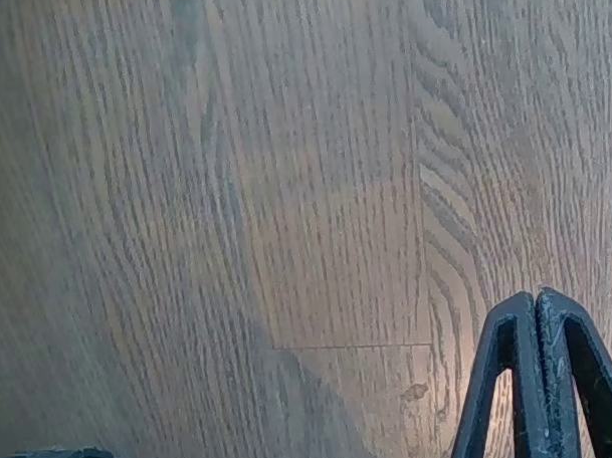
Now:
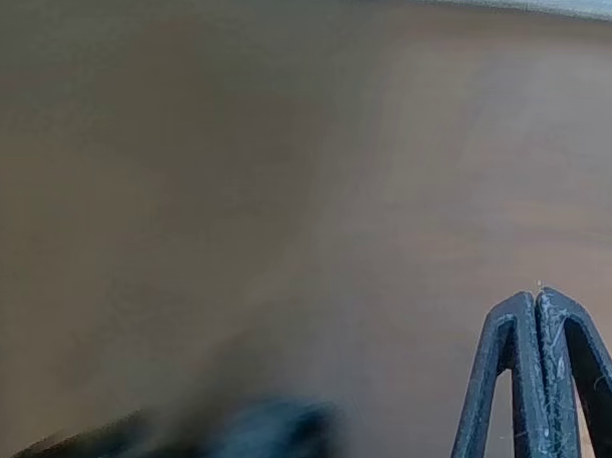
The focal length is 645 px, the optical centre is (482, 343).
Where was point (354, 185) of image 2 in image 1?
[20, 179]
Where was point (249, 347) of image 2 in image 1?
out of view
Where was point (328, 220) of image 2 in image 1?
[3, 232]
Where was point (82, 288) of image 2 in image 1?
out of view
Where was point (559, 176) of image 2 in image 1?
[261, 107]
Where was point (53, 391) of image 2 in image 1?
out of view
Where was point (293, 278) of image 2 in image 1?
out of view
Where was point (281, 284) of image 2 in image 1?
out of view
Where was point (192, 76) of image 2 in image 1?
out of view
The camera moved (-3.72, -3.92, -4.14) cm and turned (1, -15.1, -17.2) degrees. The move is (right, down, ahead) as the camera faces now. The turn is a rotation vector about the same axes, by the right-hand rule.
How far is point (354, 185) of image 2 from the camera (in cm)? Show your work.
In image 1: (20, 179)
Lens distortion: small
Without the rotation = (20, 179) rotated by (-1, 15.1, 17.2) degrees = (296, 121)
Shift in y = 121 − 185 = -64 px
Pixels from centre = 121 − 343 = -222 px
Depth = (focal length × move down − pixels from centre × move ahead) ÷ shift = (645 × (-3.92) − (-222) × (-4.14)) ÷ (-64) = (-2528.4 − 919.08) ÷ (-64) = -3447.48 ÷ (-64) = 53.9 cm
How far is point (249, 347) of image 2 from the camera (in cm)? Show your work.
In image 1: out of view, so can't triangulate
Depth by eye ≈ 64.0 cm
